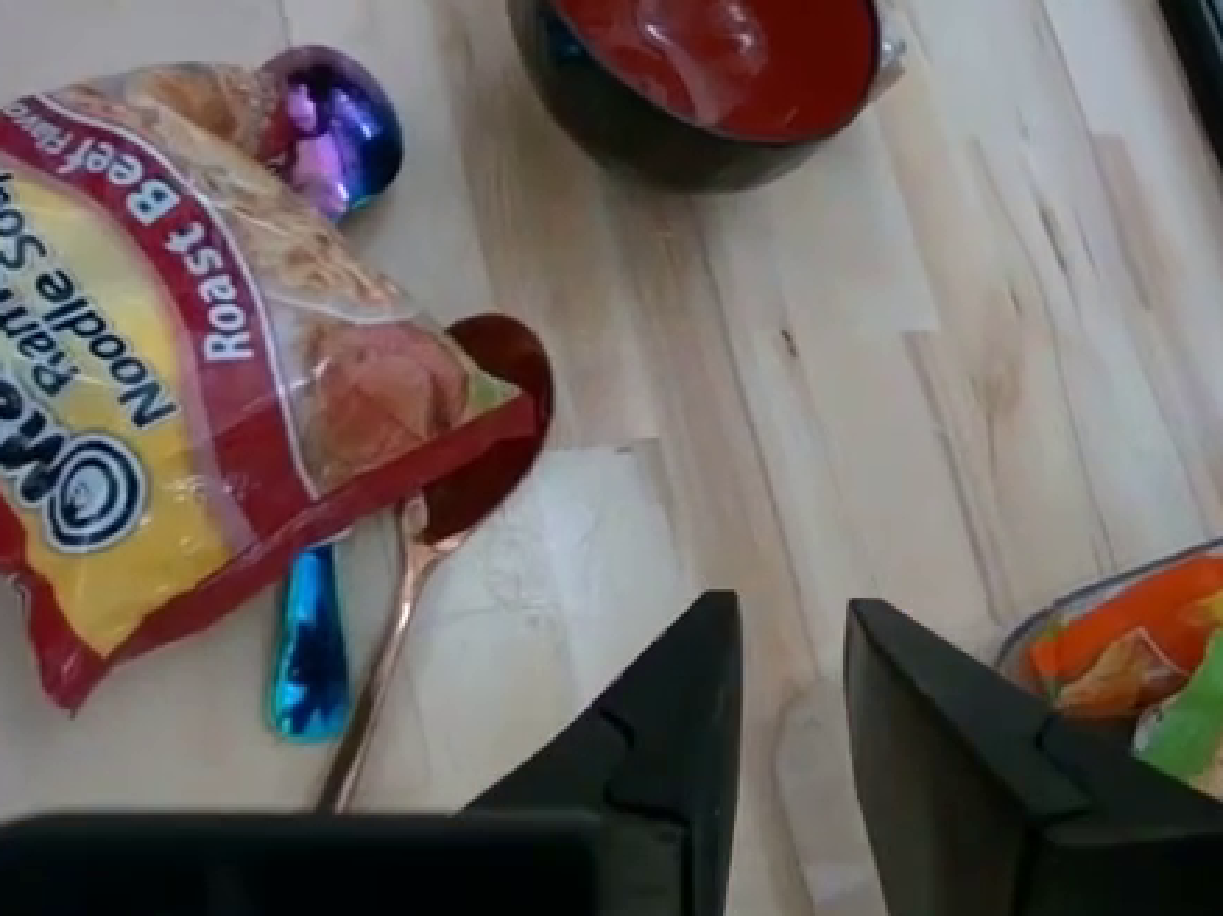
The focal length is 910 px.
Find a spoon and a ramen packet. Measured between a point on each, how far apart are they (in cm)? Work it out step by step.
Spoon: at (448, 512), depth: about 24.5 cm
Ramen packet: at (188, 386), depth: about 18.5 cm
Difference across the image: about 4.6 cm
Depth difference = 24.5 - 18.5 = 6.0 cm
Total distance = sqrt(difference across the image^2 + depth difference^2) = sqrt(4.6^2 + 6.0^2) = 7.6 cm
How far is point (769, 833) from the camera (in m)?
0.270
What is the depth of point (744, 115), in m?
0.291
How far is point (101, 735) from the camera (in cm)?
20.5
